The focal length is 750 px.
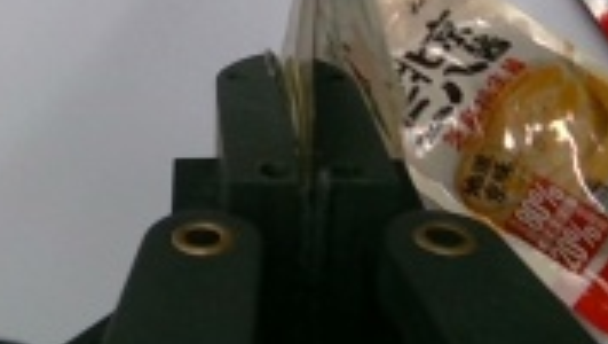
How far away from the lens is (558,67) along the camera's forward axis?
0.304 metres

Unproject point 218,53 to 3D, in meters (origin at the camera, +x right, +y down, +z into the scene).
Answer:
(-0.040, -0.055, 0.342)

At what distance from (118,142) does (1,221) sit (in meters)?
0.064

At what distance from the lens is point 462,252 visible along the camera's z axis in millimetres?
75

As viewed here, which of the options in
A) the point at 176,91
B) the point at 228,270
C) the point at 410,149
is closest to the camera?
the point at 228,270

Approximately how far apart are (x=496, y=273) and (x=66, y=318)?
0.269 metres

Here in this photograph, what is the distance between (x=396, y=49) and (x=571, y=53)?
6.9cm

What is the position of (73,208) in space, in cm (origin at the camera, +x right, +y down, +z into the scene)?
(-10.2, 1.6, 32.6)

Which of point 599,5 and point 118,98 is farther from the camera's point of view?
point 118,98

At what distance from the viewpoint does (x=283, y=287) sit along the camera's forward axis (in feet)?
0.277

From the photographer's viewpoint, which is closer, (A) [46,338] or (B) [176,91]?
(A) [46,338]

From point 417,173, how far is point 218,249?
0.234 metres

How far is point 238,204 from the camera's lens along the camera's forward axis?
8.2 cm

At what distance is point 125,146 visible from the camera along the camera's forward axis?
13.11 inches

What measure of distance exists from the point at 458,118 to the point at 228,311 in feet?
0.811

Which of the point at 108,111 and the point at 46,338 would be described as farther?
the point at 108,111

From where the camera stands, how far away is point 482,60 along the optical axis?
0.308 metres

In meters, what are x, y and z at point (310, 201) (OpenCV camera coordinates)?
(0.000, 0.003, 0.084)

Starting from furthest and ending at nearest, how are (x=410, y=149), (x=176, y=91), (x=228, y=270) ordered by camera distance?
(x=176, y=91) > (x=410, y=149) > (x=228, y=270)

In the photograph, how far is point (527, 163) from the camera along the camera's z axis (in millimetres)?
286

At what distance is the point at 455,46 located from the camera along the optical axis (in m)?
0.316

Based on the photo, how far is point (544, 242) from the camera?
281 mm

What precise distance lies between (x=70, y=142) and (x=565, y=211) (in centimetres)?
20.9
